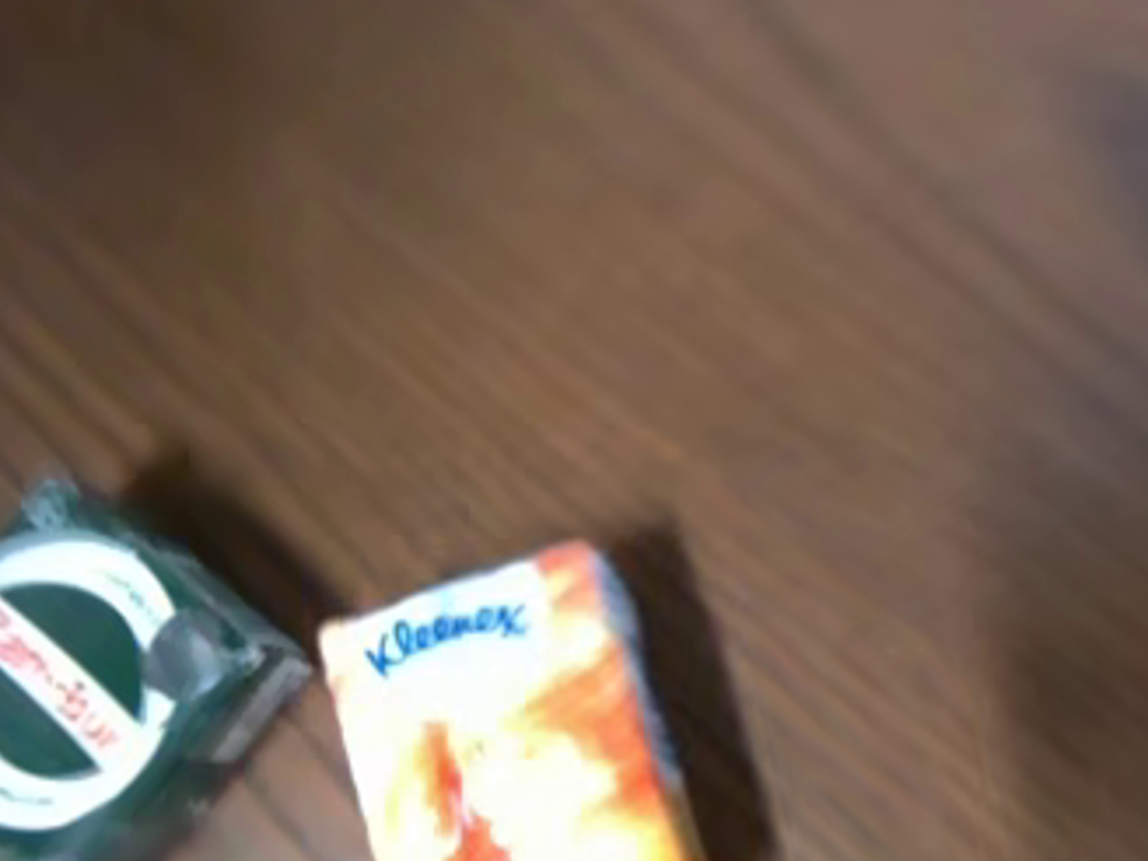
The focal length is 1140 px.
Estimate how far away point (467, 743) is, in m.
0.194
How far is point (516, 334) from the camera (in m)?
0.242
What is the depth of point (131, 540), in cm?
21.9
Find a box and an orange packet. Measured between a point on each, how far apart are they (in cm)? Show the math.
Box: at (75, 698), depth ≈ 21.2 cm
Orange packet: at (505, 733), depth ≈ 19.4 cm
Offset in the image plane ≈ 8.5 cm
Depth offset = 21.2 - 19.4 = 1.8 cm
Total distance = sqrt(offset in the image plane^2 + depth offset^2) = sqrt(8.5^2 + 1.8^2) = 8.7 cm
